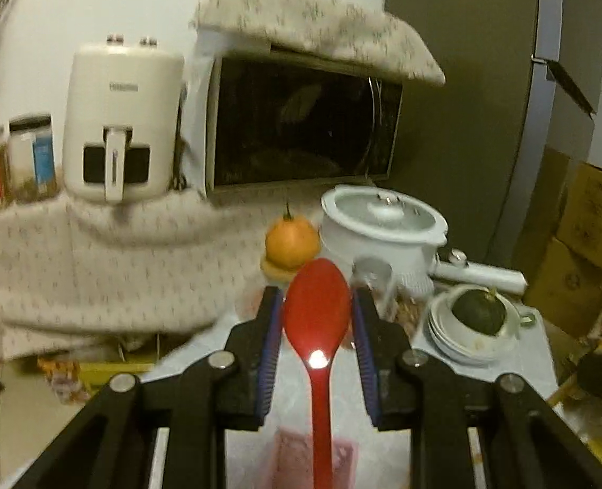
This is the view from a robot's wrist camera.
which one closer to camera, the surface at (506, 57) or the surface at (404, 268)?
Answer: surface at (404, 268)
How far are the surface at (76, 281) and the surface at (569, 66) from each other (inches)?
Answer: 55
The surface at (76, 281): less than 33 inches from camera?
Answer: yes
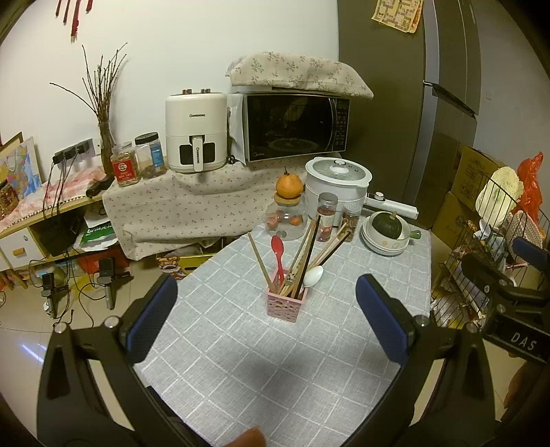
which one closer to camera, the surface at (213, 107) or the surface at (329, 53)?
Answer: surface at (213, 107)
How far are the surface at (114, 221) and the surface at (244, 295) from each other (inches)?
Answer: 28
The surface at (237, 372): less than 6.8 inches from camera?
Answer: no
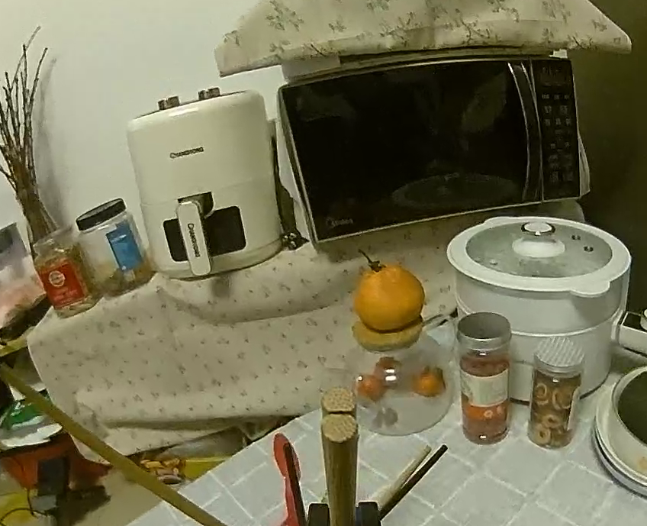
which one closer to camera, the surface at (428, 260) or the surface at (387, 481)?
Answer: surface at (387, 481)
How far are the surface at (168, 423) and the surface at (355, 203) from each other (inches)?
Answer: 23
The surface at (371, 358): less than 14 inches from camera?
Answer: no
